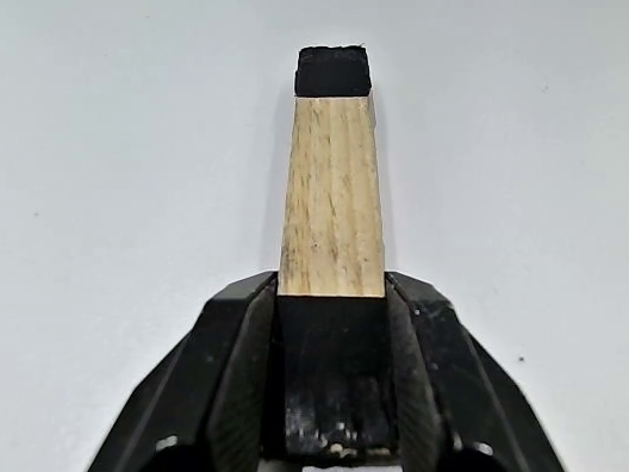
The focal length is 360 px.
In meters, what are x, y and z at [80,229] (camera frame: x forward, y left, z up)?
(0.124, 0.076, 0.002)

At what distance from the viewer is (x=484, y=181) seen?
12.8 centimetres

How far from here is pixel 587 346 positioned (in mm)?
95

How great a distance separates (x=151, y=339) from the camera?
0.10m

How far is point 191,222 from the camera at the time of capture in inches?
4.89

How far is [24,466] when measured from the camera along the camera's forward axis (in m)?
0.09

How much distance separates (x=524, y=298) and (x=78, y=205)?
0.485ft

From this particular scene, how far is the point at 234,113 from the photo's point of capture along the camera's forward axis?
150 mm

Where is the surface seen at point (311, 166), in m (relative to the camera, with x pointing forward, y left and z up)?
(0.112, 0.001, 0.021)

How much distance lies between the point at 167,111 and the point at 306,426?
13.0cm

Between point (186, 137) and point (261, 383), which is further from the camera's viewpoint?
point (186, 137)

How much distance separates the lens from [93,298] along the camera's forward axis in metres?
0.11

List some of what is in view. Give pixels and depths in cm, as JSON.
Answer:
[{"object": "short bar", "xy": [331, 174], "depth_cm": 11.0}]

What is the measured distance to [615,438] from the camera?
8.1 cm

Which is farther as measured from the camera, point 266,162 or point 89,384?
point 266,162

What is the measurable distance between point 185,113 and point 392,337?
0.12 metres

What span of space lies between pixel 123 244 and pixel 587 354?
0.14 m

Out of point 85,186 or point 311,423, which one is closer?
point 311,423
